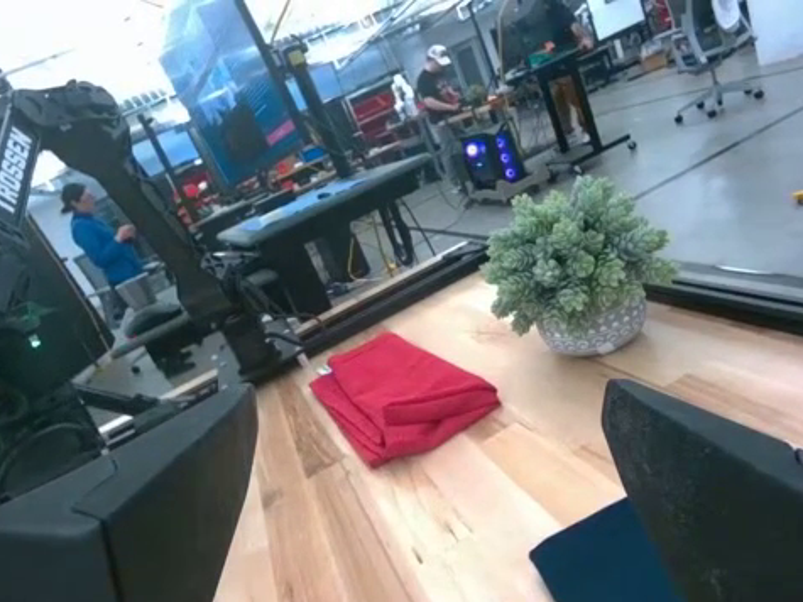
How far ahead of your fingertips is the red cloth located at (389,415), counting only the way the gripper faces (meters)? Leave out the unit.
0.31
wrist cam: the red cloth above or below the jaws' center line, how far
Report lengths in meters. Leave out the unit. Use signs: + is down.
0.19
